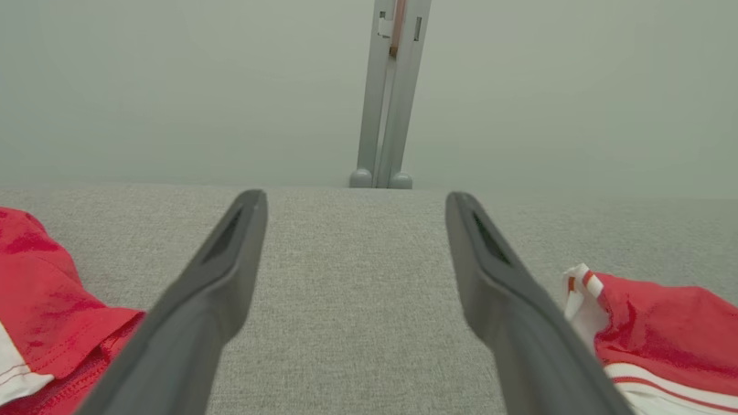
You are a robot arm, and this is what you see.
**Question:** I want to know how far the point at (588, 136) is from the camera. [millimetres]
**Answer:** That's 820 millimetres.

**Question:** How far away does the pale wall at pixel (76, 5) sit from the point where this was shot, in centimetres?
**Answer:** The depth is 56.3 centimetres.

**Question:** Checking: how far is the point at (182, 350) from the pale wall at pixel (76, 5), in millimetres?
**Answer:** The distance is about 687 millimetres.

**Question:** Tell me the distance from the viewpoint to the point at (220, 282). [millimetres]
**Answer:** Somewhere near 78 millimetres.

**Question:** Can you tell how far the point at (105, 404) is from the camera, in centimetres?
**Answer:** Roughly 5.8 centimetres from the viewpoint.

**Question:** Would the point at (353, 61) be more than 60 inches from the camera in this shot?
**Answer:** No

